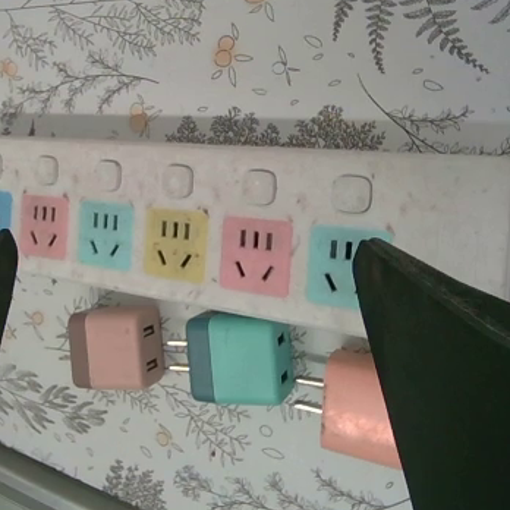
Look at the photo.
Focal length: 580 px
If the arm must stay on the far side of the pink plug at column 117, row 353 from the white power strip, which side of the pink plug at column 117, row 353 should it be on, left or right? left
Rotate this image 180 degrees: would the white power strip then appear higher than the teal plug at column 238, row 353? no
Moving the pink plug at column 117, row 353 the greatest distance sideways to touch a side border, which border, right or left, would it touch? right
